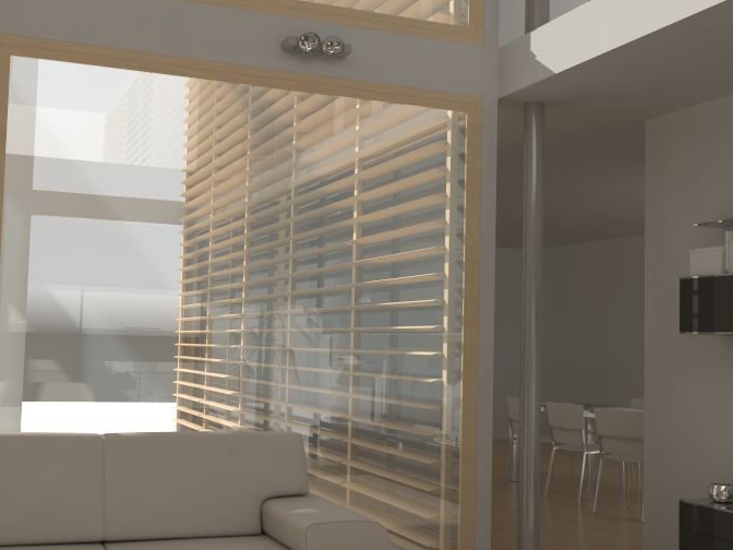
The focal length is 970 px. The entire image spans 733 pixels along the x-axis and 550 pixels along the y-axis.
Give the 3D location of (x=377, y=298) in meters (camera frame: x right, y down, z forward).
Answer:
(0.06, 0.13, 5.34)

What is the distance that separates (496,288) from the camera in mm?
13830

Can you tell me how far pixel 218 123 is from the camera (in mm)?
5032

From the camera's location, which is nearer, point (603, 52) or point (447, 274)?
point (603, 52)

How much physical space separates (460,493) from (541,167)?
1.94 meters

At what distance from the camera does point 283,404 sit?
5.08 m

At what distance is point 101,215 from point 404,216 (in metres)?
1.67

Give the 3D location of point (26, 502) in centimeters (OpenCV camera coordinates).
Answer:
(-132, 88, 368)

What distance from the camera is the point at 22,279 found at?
181 inches

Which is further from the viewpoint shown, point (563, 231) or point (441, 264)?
point (563, 231)

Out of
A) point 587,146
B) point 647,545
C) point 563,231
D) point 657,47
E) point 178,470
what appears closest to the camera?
point 178,470

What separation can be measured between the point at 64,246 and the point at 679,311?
11.6ft

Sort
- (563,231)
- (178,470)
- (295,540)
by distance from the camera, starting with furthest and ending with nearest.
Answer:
(563,231), (178,470), (295,540)

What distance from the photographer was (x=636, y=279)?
12049 millimetres

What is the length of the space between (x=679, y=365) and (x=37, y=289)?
12.0ft

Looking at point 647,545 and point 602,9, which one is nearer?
point 602,9

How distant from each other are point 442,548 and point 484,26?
300 centimetres

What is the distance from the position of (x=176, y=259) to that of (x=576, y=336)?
29.7 feet

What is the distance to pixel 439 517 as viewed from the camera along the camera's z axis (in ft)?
17.8

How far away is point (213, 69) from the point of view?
5035 mm

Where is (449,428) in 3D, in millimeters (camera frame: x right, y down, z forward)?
(467, 862, 5472)

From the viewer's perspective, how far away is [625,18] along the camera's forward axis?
4.68m

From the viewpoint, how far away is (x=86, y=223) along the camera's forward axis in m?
4.73
